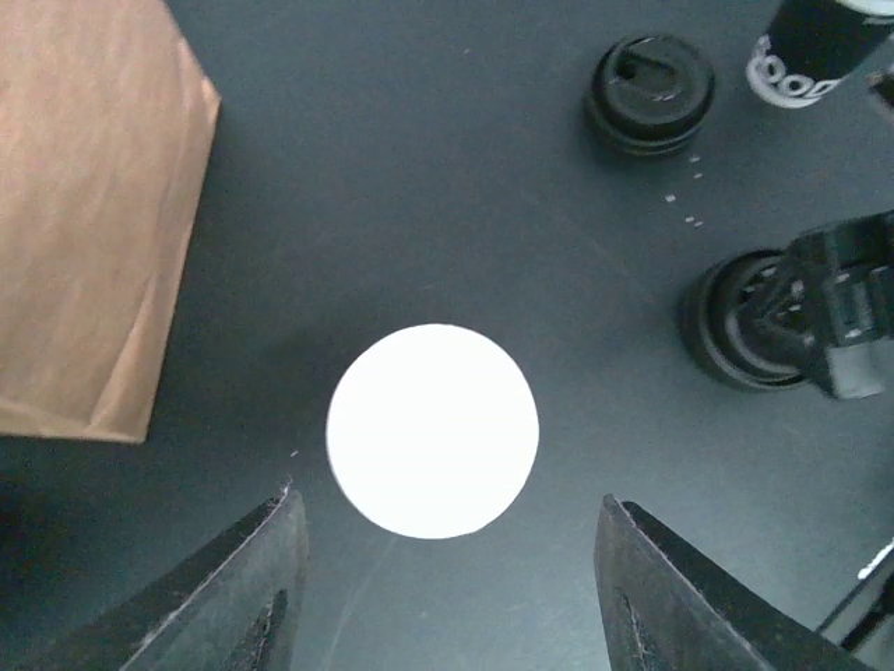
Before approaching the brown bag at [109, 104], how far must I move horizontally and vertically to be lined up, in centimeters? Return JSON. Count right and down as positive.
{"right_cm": -16.8, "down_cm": -6.1}
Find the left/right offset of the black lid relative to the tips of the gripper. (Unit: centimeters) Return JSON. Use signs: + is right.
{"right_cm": 13.5}
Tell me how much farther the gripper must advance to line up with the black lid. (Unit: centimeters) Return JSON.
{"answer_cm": 34.4}
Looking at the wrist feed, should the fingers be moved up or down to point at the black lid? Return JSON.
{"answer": "up"}
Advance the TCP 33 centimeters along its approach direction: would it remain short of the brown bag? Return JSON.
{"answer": false}
